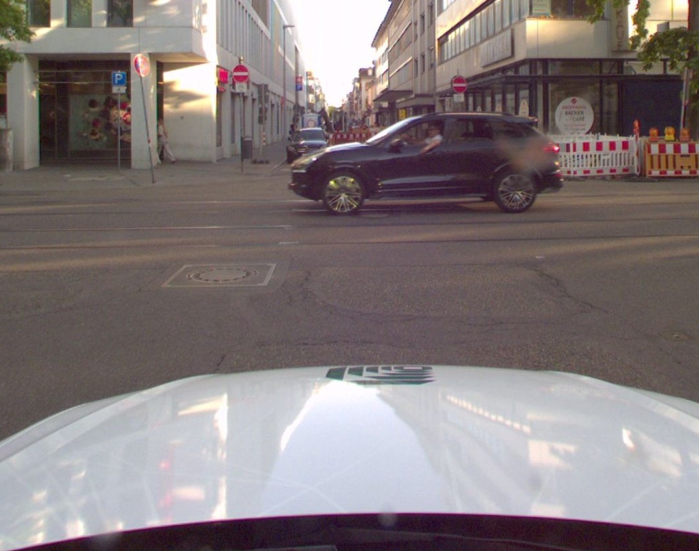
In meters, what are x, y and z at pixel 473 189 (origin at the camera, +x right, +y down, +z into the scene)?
(2.11, -1.43, 10.90)

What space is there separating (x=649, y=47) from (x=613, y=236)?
12.6 metres

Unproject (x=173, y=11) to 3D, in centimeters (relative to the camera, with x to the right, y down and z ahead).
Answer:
(-581, -847, 2022)

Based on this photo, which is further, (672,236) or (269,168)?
(269,168)

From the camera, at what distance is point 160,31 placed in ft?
66.8

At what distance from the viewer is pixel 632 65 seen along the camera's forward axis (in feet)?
68.4

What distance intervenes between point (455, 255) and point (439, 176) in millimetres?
3464

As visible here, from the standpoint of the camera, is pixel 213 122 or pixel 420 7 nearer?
pixel 213 122

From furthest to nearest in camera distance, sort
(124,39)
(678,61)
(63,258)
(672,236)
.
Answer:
(124,39) → (678,61) → (672,236) → (63,258)

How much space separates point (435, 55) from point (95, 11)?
24.8 meters

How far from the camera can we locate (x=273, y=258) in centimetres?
753

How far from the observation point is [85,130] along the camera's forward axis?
968 inches

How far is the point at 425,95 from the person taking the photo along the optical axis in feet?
133

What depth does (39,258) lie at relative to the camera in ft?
25.8

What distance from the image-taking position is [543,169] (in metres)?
11.1

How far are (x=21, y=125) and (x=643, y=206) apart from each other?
1898cm

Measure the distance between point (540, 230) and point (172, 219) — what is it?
570 centimetres

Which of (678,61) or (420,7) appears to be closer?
(678,61)

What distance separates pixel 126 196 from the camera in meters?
14.0

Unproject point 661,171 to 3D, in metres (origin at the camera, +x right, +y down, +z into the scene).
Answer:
(8.23, -2.67, 16.69)

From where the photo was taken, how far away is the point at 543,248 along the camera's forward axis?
781 centimetres

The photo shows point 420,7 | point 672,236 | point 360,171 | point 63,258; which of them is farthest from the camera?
point 420,7

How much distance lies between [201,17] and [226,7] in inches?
246
